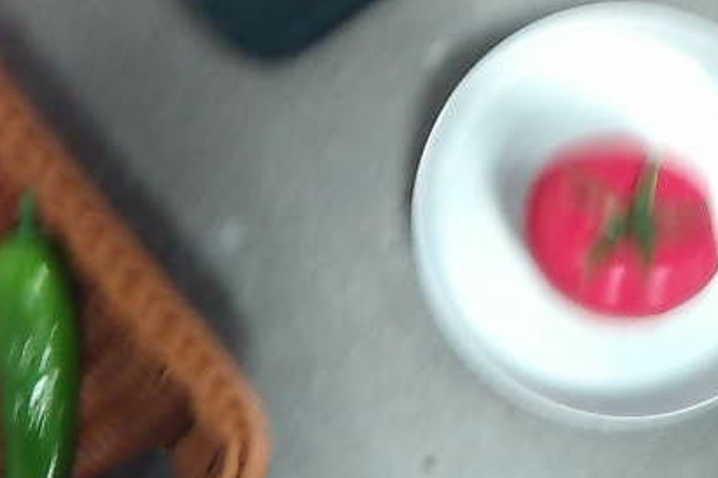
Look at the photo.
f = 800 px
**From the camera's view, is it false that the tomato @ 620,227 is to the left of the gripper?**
yes

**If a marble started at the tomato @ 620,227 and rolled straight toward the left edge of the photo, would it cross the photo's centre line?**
yes

